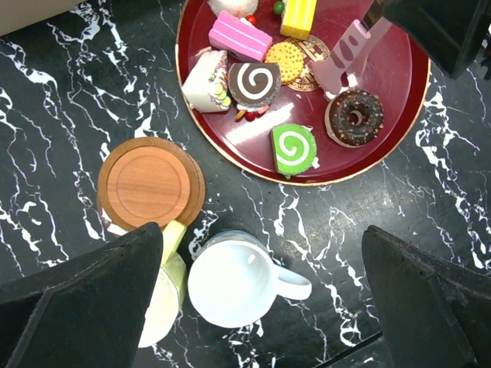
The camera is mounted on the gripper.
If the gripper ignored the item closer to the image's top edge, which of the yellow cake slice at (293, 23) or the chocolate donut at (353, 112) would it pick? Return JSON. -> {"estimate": "the chocolate donut"}
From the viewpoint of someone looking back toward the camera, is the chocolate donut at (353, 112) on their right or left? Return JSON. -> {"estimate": "left"}
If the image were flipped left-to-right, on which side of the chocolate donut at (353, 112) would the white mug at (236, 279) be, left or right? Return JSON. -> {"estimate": "right"}
